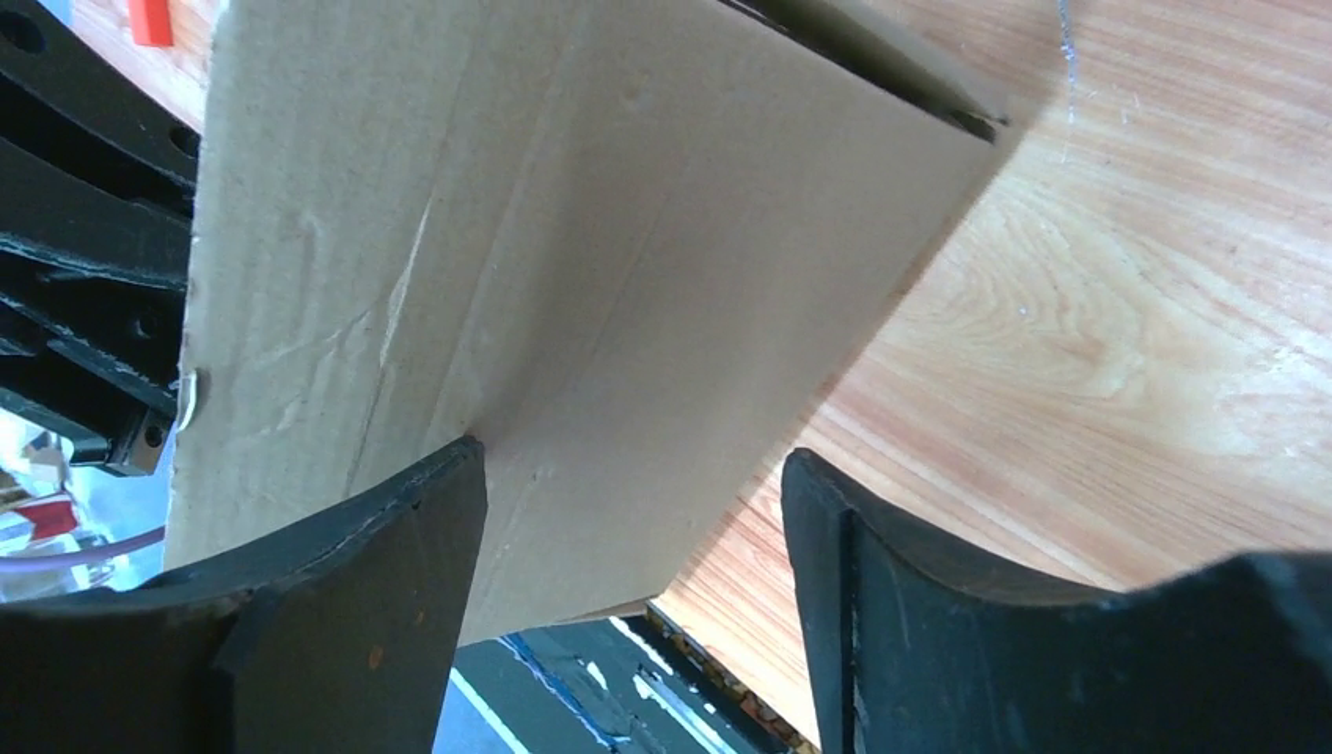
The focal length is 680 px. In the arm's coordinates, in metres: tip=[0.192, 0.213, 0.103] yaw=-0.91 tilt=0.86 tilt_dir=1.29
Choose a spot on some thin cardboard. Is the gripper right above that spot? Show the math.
Thin cardboard: at (570, 215)
Going straight down, the gripper lands at: (765, 394)
Error right in the picture ≈ -0.002 m
Error up in the picture ≈ 0.052 m
Picture right, in the arm's axes = (cos(yaw), sin(yaw)) = (cos(-0.91), sin(-0.91)) = (0.614, -0.790)
Picture up, in the arm's axes = (-sin(yaw), cos(yaw)) = (0.790, 0.614)
Move = error right × picture right + error up × picture up = -0.002 × (0.614, -0.790) + 0.052 × (0.790, 0.614) = (0.040, 0.034) m
New position = tip + move = (0.192, 0.213) + (0.040, 0.034) = (0.232, 0.247) m
Length of the move = √(0.040² + 0.034²) = 0.052 m
Lined up (within 0.02 m)? 0.052 ≥ 0.02, so no
